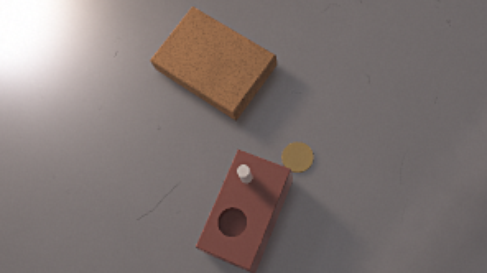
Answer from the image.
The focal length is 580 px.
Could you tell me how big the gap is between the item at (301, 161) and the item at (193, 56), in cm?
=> 3.8 cm.
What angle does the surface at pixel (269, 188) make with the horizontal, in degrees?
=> 0°.
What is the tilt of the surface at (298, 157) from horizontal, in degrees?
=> 0°.
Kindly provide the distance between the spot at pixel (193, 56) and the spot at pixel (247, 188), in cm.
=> 10.2 cm.
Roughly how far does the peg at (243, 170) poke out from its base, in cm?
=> 1.6 cm.
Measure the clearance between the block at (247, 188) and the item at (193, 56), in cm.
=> 2.8 cm.
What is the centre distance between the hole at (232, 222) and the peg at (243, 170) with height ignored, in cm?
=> 2.8 cm.
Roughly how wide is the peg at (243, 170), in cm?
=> 0.7 cm.
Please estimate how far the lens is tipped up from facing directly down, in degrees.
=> 19°.
